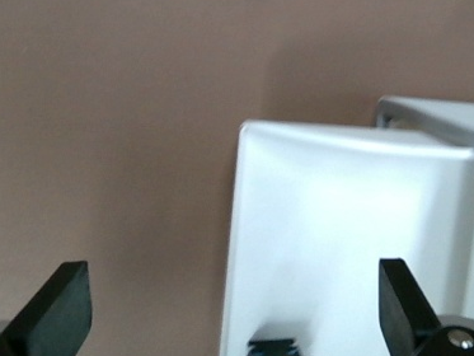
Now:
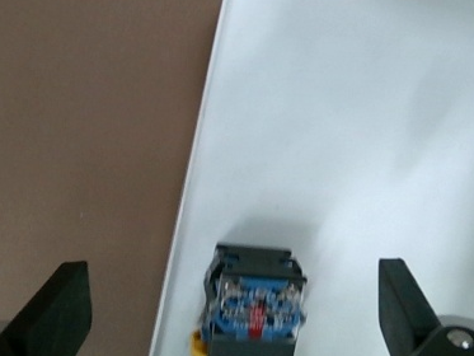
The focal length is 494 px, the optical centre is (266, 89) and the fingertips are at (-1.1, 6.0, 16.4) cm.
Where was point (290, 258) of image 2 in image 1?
[294, 346]
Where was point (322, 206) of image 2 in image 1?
[312, 308]
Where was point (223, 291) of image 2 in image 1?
out of view
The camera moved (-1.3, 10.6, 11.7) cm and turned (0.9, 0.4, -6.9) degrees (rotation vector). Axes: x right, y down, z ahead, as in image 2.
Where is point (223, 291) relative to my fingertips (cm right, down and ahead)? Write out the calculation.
In image 1: out of view, so can't triangulate
Depth by eye ~ 17.1 cm
Right of the camera = (x - centre x) * depth / focal length = (223 - 266) * 17.1 / 494 = -1.5 cm
Down from the camera = (y - centre y) * depth / focal length = (291 - 89) * 17.1 / 494 = 7.0 cm
From the fingertips = (right, down, depth) - fingertips = (-1.5, 7.0, 17.1) - (-1.1, 6.0, 16.4) = (-0.4, 1.0, 0.7) cm
Between the fingers? maybe
